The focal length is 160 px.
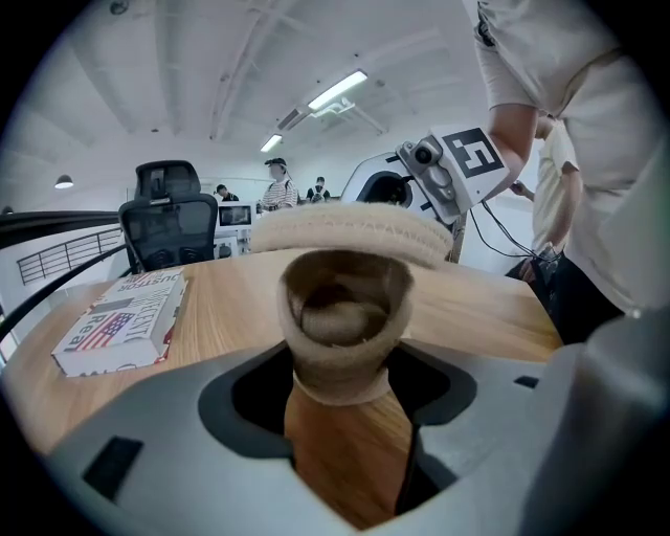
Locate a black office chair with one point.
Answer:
[168, 220]

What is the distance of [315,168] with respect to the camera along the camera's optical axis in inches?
170.17

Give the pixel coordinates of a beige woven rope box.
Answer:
(340,351)

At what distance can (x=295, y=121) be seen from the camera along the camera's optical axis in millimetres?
2429

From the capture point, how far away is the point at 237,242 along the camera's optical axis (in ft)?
3.98

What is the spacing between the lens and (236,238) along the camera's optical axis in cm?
120.0

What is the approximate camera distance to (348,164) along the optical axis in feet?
11.72

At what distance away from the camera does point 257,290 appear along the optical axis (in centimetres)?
29.8

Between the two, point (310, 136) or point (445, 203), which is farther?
point (310, 136)

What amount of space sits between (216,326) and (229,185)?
237.42 inches

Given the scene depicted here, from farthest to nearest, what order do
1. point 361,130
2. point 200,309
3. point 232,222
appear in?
point 361,130
point 232,222
point 200,309

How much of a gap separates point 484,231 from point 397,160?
282.1cm

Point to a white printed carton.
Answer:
(126, 319)

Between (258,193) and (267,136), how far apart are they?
188.8 centimetres

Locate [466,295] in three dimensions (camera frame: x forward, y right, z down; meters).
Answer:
(0.300, 0.289, 0.066)

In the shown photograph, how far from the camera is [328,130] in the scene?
3.35 meters

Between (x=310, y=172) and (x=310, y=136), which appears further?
(x=310, y=172)

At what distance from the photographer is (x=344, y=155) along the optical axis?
11.655ft

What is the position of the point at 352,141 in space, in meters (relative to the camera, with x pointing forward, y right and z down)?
(3.298, 0.337, -3.054)

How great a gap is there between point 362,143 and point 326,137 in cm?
134.4
